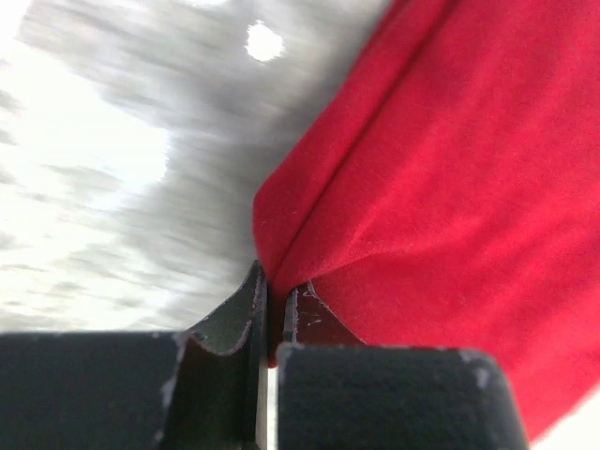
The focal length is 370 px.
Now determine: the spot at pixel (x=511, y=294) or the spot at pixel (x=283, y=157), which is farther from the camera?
the spot at pixel (x=511, y=294)
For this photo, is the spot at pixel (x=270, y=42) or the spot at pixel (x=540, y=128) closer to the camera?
the spot at pixel (x=270, y=42)
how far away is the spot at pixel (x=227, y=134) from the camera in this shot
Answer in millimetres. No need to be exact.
~148 mm
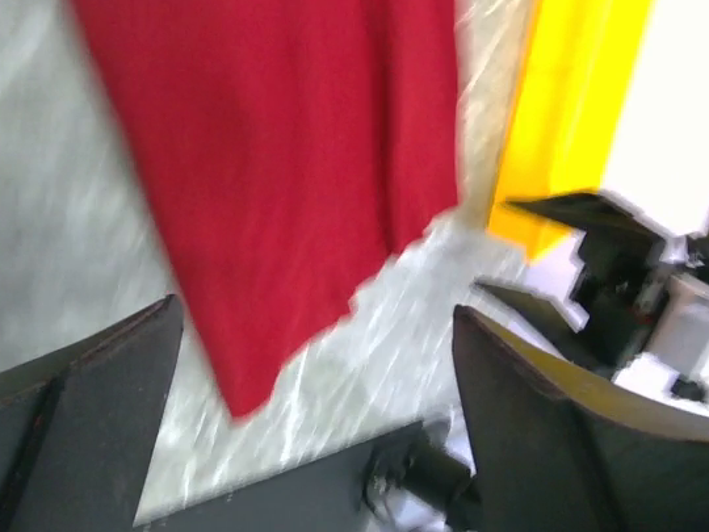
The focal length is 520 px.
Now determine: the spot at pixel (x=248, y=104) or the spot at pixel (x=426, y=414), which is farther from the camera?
the spot at pixel (x=426, y=414)
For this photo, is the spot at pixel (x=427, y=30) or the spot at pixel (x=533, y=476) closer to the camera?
the spot at pixel (x=533, y=476)
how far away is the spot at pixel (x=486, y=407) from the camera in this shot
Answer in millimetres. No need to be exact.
~114 mm
